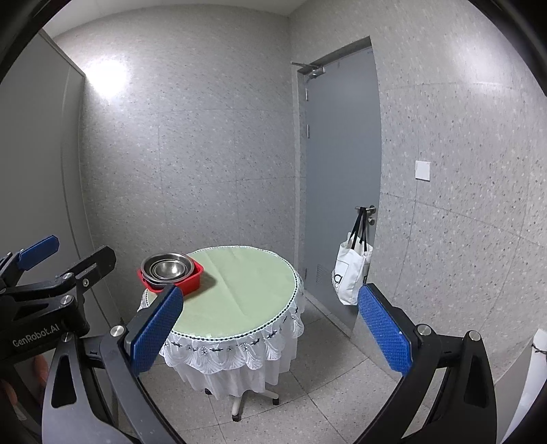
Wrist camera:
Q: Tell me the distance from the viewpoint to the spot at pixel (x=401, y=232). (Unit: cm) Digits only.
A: 90.7
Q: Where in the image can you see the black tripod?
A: no black tripod visible
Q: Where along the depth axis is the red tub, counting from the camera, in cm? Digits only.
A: 68.7
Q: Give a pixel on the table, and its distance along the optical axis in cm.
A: (x=246, y=301), 67.3 cm
